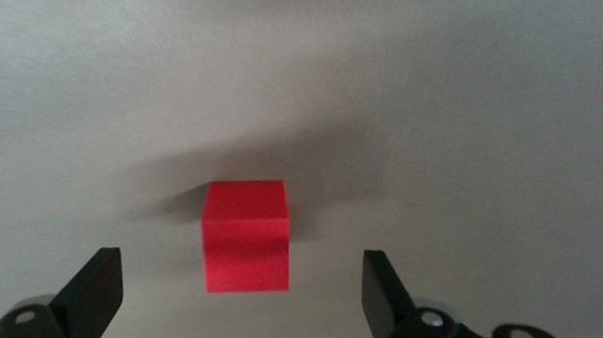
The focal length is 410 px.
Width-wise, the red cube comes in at 33 mm.
